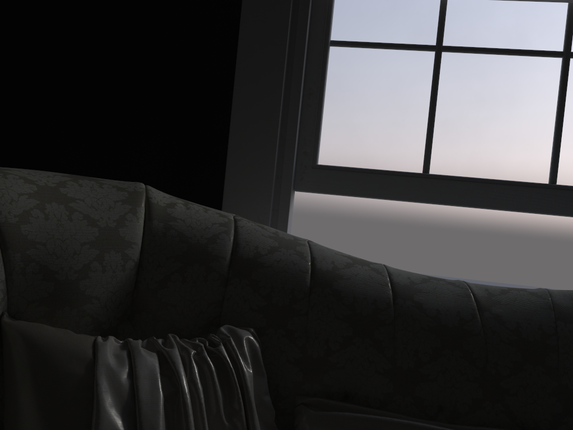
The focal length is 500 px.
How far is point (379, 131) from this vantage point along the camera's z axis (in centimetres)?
180

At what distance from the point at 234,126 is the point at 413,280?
86cm

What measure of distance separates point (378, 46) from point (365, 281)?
971mm

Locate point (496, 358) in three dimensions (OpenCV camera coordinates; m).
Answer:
(0.48, 0.30, 1.13)

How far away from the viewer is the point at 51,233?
1016 mm

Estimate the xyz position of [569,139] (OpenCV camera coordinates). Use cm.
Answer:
(98, -30, 171)

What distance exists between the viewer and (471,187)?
173cm

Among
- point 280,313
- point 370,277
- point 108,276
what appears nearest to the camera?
point 108,276

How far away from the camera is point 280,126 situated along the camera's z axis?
1.76 m

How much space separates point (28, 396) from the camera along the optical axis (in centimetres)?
84

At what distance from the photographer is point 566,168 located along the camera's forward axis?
171 cm

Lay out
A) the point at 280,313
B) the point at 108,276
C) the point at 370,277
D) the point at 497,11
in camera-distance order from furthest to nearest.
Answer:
1. the point at 497,11
2. the point at 370,277
3. the point at 280,313
4. the point at 108,276

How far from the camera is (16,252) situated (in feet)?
3.16

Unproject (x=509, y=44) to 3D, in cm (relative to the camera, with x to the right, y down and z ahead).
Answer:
(78, -63, 174)

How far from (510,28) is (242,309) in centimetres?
138

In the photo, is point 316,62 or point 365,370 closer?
point 365,370

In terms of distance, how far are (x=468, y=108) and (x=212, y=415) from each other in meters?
1.37

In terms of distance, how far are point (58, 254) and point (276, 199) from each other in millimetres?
905

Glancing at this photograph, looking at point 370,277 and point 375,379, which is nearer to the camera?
point 375,379

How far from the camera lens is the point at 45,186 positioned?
108 centimetres

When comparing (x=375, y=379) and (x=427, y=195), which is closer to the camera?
(x=375, y=379)

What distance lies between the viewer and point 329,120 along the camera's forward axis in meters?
1.83

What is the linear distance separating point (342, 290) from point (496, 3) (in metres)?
1.23
